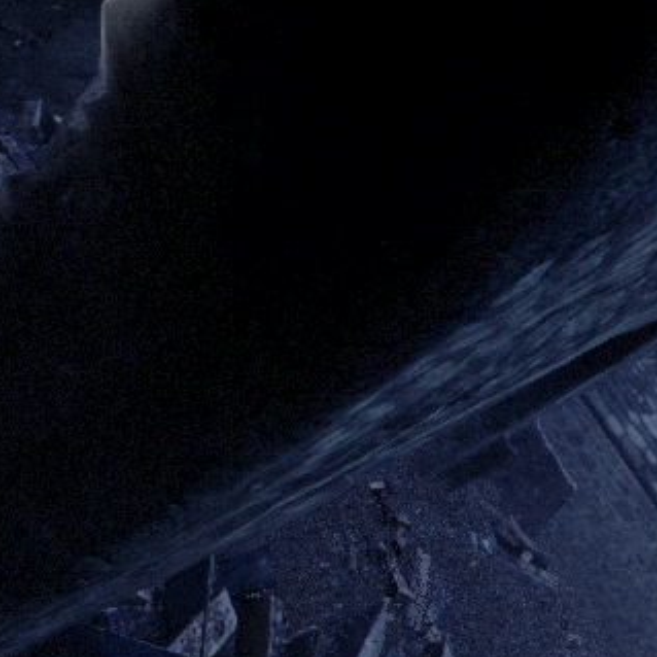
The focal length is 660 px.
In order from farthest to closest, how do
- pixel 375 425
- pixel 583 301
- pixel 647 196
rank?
pixel 583 301
pixel 375 425
pixel 647 196

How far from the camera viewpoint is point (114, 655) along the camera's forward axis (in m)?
2.56

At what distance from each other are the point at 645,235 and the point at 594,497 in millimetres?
14803

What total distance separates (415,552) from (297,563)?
259cm

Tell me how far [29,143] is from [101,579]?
4.62 m

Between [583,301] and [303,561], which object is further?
[303,561]

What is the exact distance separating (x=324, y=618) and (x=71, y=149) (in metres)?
4.11

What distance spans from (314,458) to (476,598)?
7154 mm

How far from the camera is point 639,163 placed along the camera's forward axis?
80cm

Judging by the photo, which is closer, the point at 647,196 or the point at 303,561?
the point at 647,196

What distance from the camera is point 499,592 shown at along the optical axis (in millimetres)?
9092

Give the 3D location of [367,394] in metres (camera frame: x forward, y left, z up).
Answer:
(1.20, -0.07, -0.11)

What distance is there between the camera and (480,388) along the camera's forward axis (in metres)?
2.69

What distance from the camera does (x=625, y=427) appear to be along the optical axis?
574 inches

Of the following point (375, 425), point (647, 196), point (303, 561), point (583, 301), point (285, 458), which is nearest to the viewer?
point (647, 196)

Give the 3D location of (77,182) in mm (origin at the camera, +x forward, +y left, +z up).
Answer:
(1378, 537, 315)

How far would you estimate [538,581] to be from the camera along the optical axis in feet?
37.6

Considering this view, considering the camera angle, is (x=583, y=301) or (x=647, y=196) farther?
(x=583, y=301)

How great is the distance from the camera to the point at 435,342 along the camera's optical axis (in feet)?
3.59

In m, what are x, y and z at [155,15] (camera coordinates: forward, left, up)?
(1.19, 0.32, 0.59)

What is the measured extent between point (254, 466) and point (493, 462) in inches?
325

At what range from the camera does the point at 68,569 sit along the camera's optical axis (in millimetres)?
1427

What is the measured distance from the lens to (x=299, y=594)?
4.39 metres
